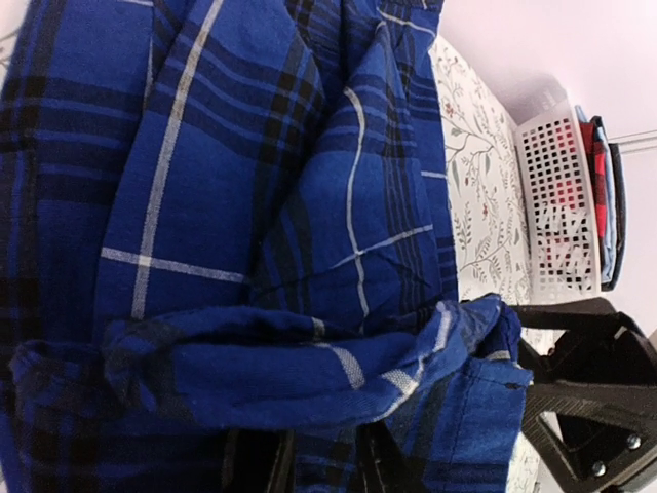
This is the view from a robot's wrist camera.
**If I'm looking through this camera, how far away is the spot at (431, 103)? Round it.**
I'd say 25 cm.

**If I'm looking through this camera, how far away is the spot at (544, 454)? Round it.**
I'd say 11 cm.

**If I'm looking through this camera, how far away is the spot at (241, 22)? Round it.**
I'd say 12 cm.

**If I'm looking through this camera, how far away is the spot at (305, 296)? Round it.**
I'd say 12 cm.

**If I'm looking through this camera, how far away is the spot at (542, 17)? Round it.**
I'd say 28 cm.

**If I'm looking through this camera, how far away is the spot at (411, 413)? Round it.**
I'd say 11 cm.

**Please estimate how far the spot at (542, 17) lies from the spot at (431, 103). Round it.**
Around 21 cm, point to point.

